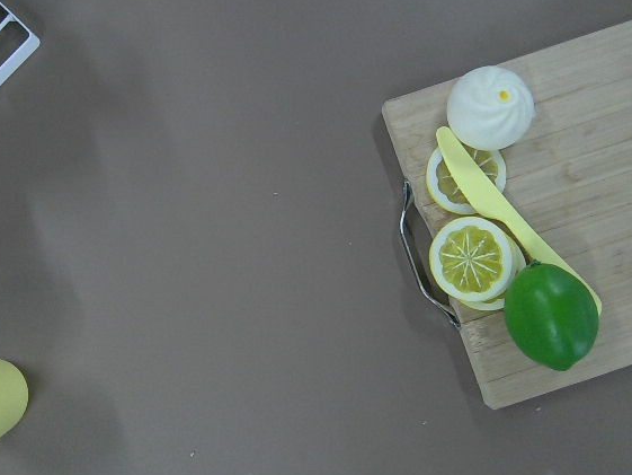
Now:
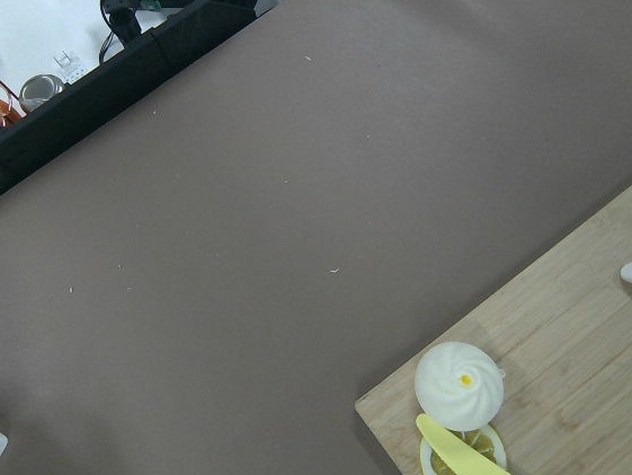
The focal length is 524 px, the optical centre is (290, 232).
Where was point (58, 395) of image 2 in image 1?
[97, 15]
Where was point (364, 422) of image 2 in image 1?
[385, 123]
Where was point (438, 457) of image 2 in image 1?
[445, 166]
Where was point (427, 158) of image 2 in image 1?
out of view
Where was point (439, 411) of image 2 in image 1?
[465, 119]
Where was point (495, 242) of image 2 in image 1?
[573, 2]
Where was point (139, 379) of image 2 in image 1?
[181, 24]
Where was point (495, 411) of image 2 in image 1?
[514, 138]
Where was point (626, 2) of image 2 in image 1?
out of view
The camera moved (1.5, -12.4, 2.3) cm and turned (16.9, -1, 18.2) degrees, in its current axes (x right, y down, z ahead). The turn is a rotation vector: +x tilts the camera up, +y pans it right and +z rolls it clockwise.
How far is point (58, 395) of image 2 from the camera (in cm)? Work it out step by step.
Match in image 1: (97, 15)
Lens distortion: small
With the camera's turn undone = (97, 15) rotated by (-16.9, 1, -18.2) degrees = (87, 243)
Shift in y = 243 - 395 = -152 px
Pixels from centre = 243 - 232 = 11 px
Depth = (focal length * move down - pixels from centre * move ahead) / shift = (524 * (-12.4) - 11 * 2.3) / (-152) = (-6497.6 - 25.3) / (-152) = -6522.9 / (-152) = 42.9 cm
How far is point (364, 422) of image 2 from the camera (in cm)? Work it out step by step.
Match in image 1: (385, 123)
Lens distortion: small
With the camera's turn undone = (385, 123) rotated by (-16.9, 1, -18.2) degrees = (378, 251)
Shift in y = 251 - 422 = -171 px
Pixels from centre = 251 - 232 = 19 px
Depth = (focal length * move down - pixels from centre * move ahead) / shift = (524 * (-12.4) - 19 * 2.3) / (-171) = (-6497.6 - 43.7) / (-171) = -6541.3 / (-171) = 38.3 cm
